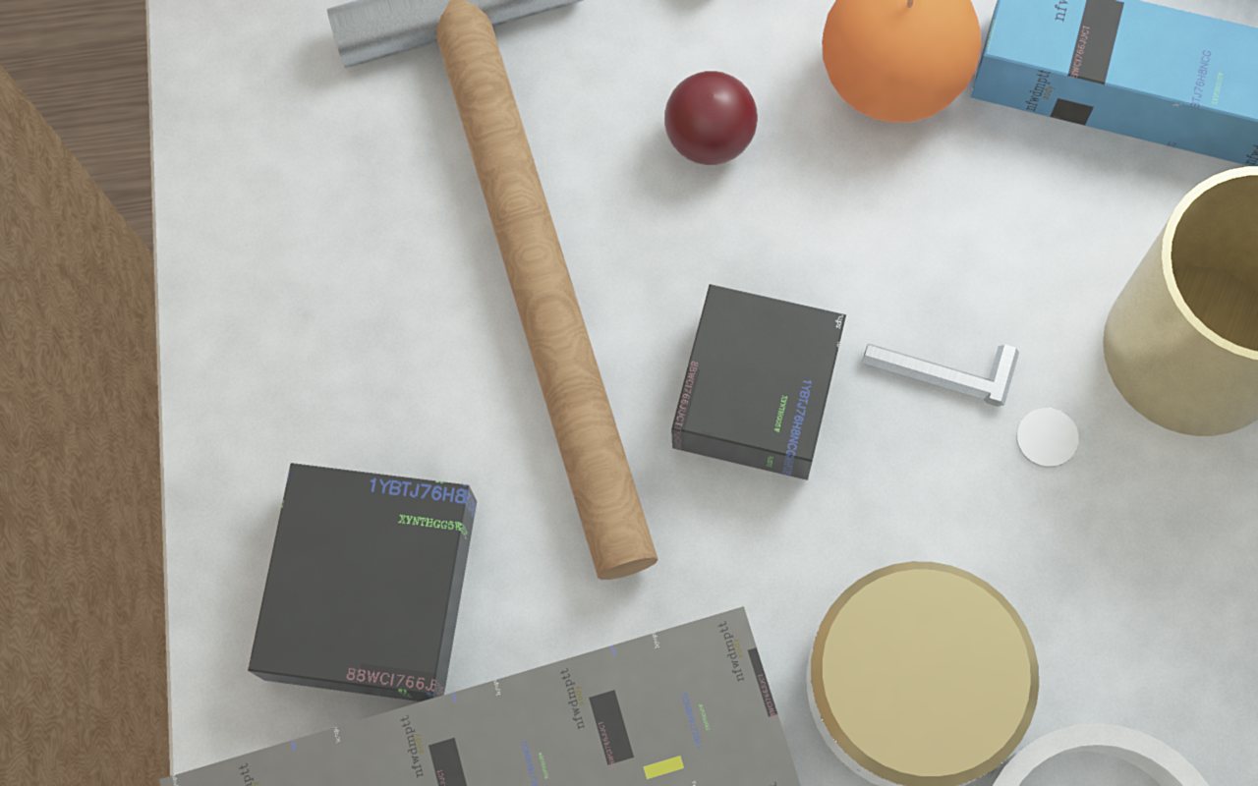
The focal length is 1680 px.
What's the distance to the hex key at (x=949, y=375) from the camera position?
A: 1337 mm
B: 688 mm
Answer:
B
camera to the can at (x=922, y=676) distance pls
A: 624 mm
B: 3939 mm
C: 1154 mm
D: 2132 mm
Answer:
A
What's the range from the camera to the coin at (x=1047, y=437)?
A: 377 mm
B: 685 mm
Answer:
B
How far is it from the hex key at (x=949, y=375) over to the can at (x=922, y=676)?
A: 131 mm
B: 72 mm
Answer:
A
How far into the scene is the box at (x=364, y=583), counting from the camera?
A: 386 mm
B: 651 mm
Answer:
B
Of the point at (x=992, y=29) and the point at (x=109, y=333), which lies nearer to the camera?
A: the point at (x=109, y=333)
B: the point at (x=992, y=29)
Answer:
B
